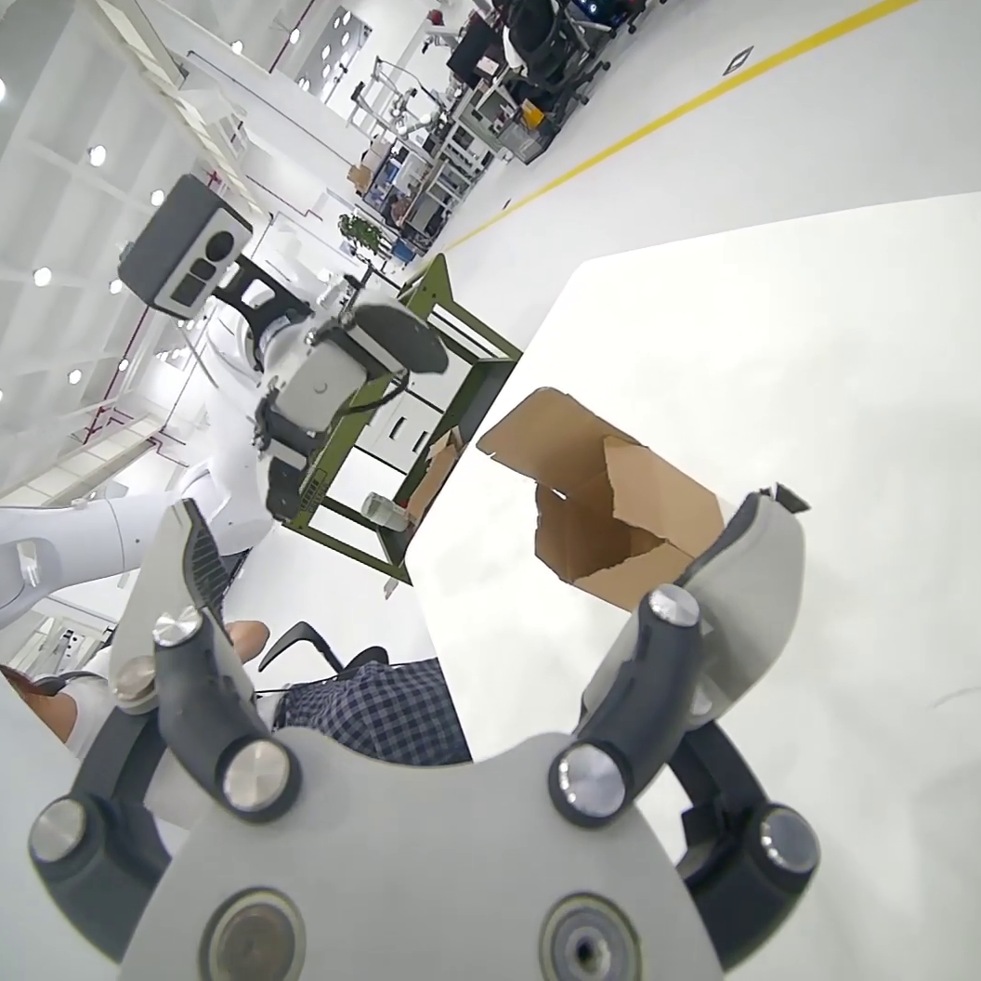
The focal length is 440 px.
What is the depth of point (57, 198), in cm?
411.1
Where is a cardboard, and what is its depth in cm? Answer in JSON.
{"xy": [624, 499], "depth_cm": 27.2}
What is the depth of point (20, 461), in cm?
505.8
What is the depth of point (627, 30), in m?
2.899
